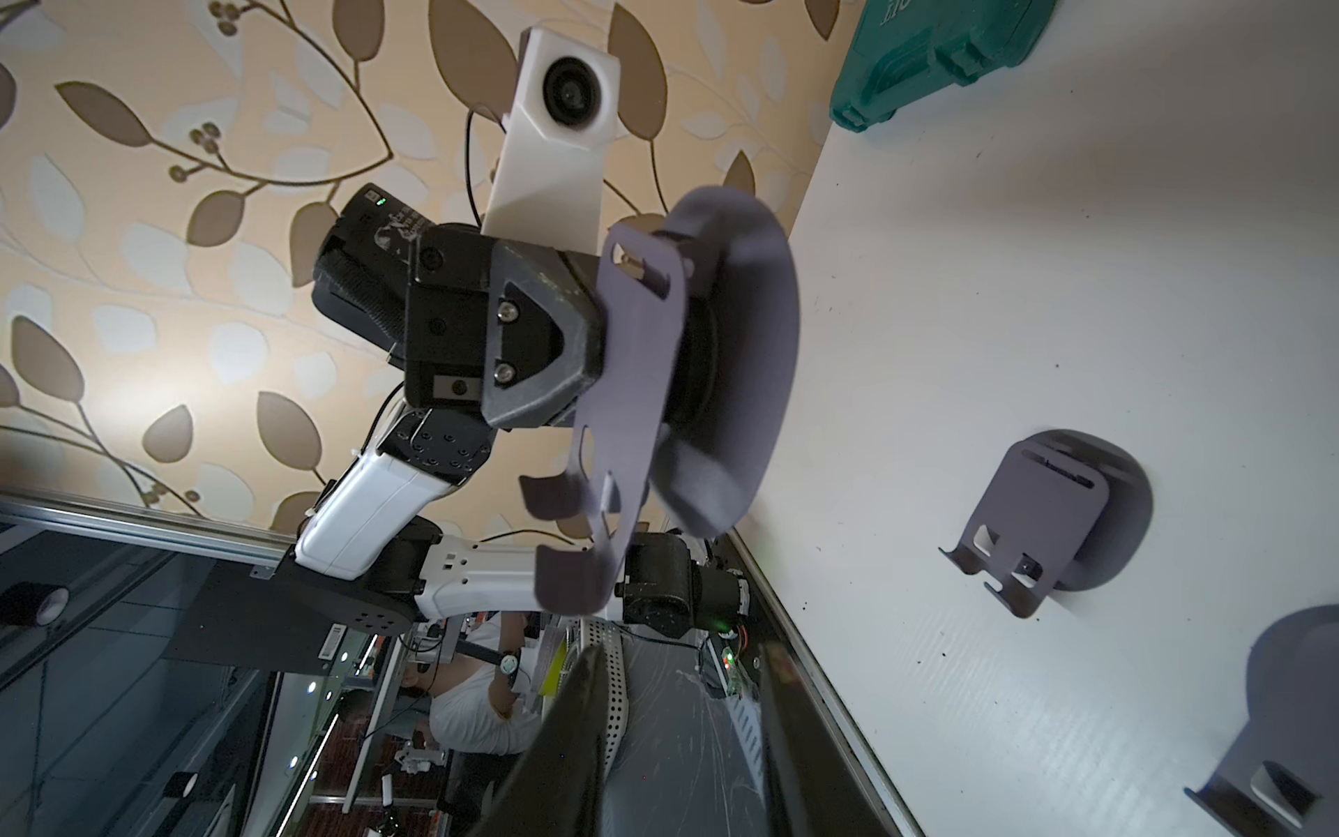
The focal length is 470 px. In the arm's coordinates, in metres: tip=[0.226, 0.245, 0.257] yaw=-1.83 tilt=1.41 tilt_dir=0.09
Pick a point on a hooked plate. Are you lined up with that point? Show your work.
Hooked plate: at (637, 376)
Going straight down, the gripper lands at: (1288, 766)
Gap right in the image ≈ 0.022 m (measured in the arm's xy plane; from this camera angle, the point appears left of the landing spot)
Gap up in the image ≈ 0.050 m
Image right, in the arm's axes = (cos(yaw), sin(yaw)) = (cos(-1.83), sin(-1.83)) = (-0.256, -0.967)
Image up, in the arm's axes = (-sin(yaw), cos(yaw)) = (0.967, -0.256)
Move = gap right × image right + gap up × image up = 0.022 × (-0.256, -0.967) + 0.050 × (0.967, -0.256) = (0.043, -0.034) m
Goal = tip + move = (0.226, 0.245) + (0.043, -0.034) = (0.269, 0.211) m
Length of the move = √(0.043² + (-0.034)²) = 0.055 m
Lined up (within 0.02 m)? 0.055 ≥ 0.02, so no
